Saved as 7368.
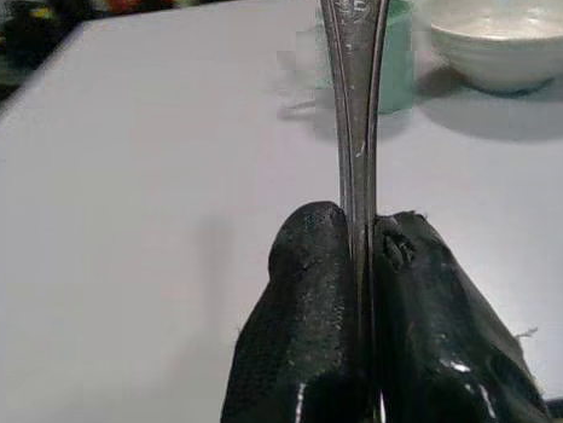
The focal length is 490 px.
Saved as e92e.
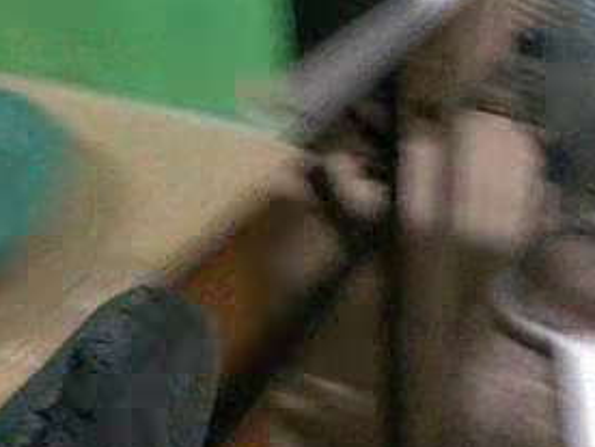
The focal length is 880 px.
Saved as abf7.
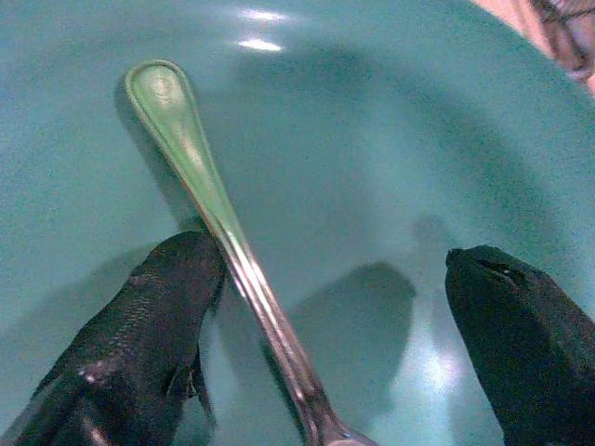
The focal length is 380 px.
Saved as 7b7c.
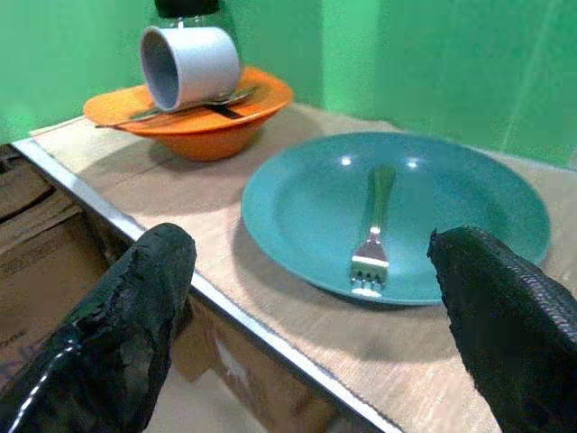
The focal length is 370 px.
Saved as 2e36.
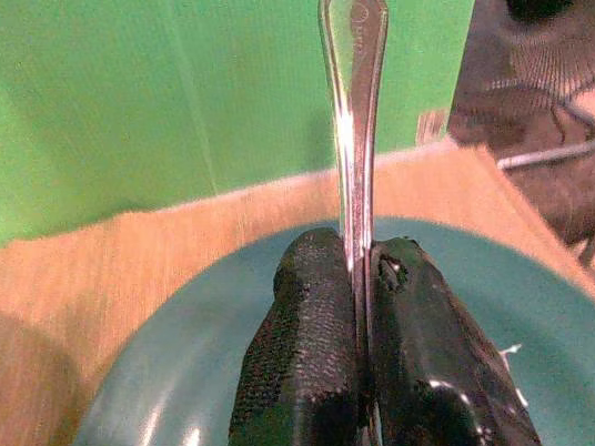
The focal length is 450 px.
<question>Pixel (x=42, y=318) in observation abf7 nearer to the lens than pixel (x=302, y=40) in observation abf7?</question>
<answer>yes</answer>
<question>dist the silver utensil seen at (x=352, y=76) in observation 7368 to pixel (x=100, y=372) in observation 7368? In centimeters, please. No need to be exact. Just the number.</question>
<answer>21</answer>
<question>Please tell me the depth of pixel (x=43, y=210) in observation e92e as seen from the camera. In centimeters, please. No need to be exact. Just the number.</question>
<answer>37</answer>
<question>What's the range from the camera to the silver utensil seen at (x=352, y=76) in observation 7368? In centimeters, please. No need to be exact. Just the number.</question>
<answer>10</answer>
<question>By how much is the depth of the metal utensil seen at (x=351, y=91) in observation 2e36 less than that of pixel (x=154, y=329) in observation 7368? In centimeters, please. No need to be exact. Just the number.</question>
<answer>16</answer>
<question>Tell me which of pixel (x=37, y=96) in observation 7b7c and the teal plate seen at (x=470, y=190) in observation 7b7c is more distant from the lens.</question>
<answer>pixel (x=37, y=96) in observation 7b7c</answer>
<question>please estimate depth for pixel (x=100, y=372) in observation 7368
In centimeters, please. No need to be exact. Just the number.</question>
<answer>25</answer>
